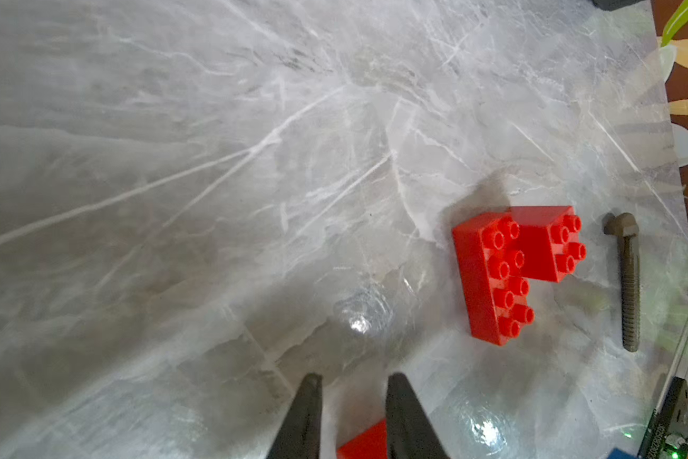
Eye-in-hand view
Depth-wise, along the approach, the dull grey metal bolt at (620, 226) lies in front of the fingers by 21.0 cm.
Aligning the TCP with the dull grey metal bolt at (620, 226) requires a shift to the right.
